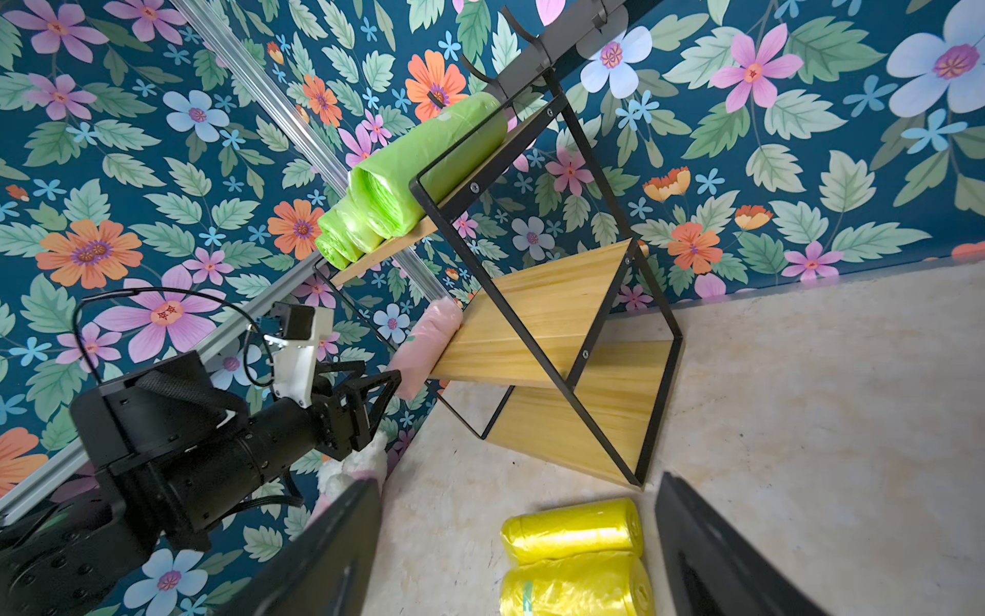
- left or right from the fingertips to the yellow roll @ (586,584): right
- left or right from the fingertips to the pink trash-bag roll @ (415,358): left
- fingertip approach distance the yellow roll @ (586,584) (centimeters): 10.0
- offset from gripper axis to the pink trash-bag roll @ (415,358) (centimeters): 12.5 left and 17.9 down
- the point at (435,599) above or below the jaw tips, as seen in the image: below
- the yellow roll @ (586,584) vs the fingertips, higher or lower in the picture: lower
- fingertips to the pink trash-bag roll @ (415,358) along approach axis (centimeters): 31.1
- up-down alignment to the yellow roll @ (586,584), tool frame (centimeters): 24.7 down
